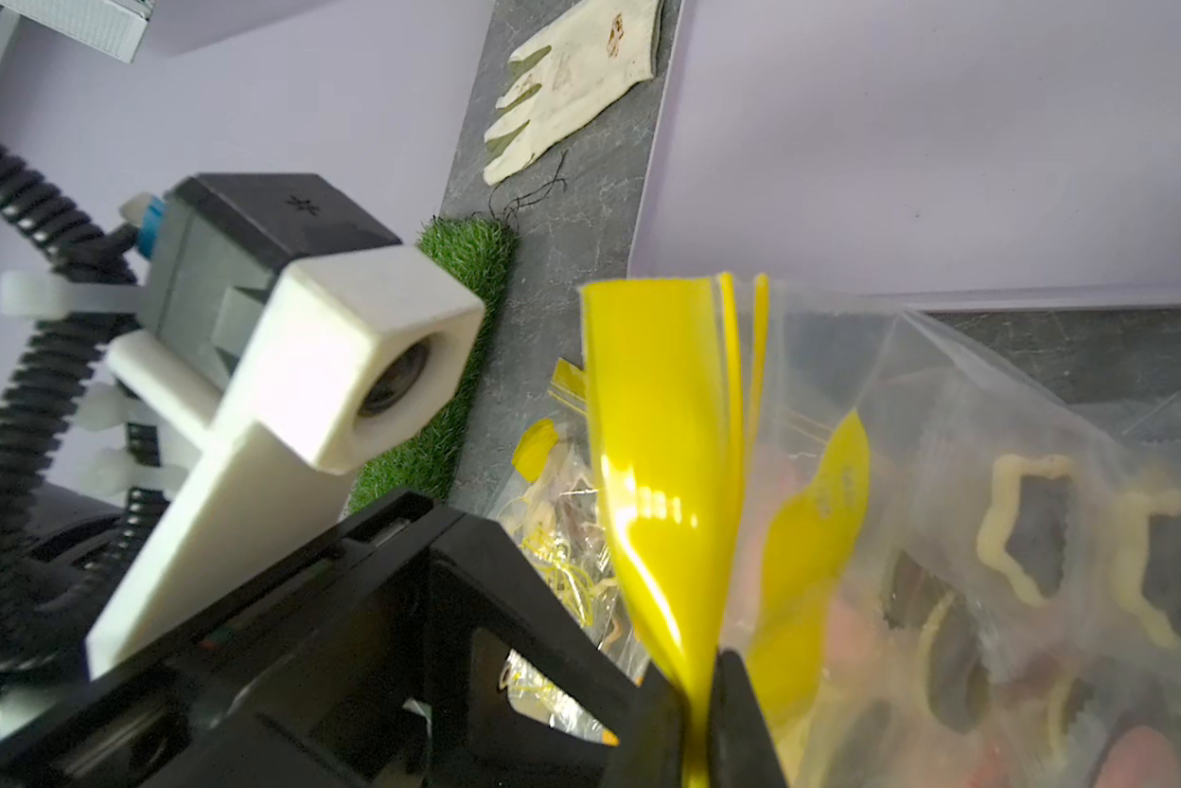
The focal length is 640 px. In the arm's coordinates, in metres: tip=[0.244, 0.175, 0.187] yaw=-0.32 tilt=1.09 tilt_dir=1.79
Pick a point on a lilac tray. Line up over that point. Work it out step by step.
Lilac tray: at (1108, 41)
Spot straight below the gripper: (1062, 654)
Error right in the image ≈ 0.059 m
Error up in the image ≈ 0.203 m
Image right, in the arm's axes = (cos(yaw), sin(yaw)) = (cos(-0.32), sin(-0.32)) = (0.949, -0.315)
Image up, in the arm's axes = (-sin(yaw), cos(yaw)) = (0.315, 0.949)
Move = error right × image right + error up × image up = 0.059 × (0.949, -0.315) + 0.203 × (0.315, 0.949) = (0.120, 0.174) m
Goal = tip + move = (0.244, 0.175) + (0.120, 0.174) = (0.364, 0.349) m
Distance to move = √(0.120² + 0.174²) = 0.211 m
Lined up to begin with (within 0.02 m)? 0.211 ≥ 0.02, so no
